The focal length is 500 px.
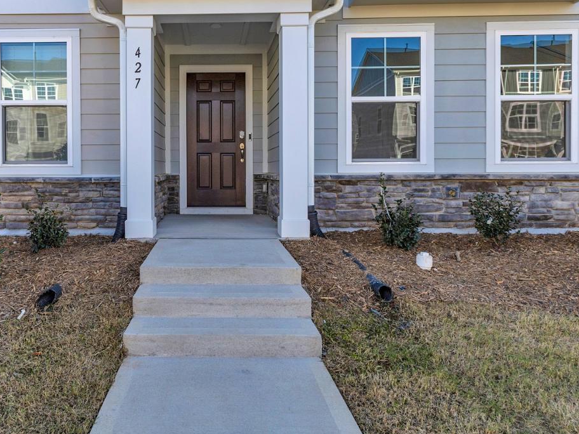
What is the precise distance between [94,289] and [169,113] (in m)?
3.88

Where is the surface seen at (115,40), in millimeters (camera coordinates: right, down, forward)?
(-2075, -2103, 5640)

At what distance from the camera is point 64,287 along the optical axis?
363cm

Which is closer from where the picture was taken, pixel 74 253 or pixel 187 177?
pixel 74 253

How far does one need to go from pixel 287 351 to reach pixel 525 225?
4415mm

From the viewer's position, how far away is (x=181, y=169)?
708cm

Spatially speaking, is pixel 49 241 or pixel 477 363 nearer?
pixel 477 363

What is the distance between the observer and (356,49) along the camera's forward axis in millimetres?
6181

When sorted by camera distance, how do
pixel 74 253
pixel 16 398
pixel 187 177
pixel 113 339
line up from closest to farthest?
pixel 16 398 < pixel 113 339 < pixel 74 253 < pixel 187 177

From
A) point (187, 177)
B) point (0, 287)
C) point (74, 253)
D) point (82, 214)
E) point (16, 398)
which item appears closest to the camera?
point (16, 398)

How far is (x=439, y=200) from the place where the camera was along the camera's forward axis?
6.44m

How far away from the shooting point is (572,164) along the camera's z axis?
6.59 m

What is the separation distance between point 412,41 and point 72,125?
4.19 m

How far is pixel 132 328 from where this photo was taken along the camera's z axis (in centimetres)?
308

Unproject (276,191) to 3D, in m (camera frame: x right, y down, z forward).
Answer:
(-0.19, -0.31, 6.18)

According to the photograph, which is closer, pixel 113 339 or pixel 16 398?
pixel 16 398

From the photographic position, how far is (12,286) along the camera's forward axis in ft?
12.0

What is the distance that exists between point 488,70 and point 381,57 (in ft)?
4.08

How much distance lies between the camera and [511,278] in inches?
186

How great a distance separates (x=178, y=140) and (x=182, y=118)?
1.08 ft

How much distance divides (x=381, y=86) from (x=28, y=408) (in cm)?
524

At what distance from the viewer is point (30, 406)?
2323 millimetres

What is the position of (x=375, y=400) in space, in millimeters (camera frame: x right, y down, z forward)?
(405, 912, 2688)
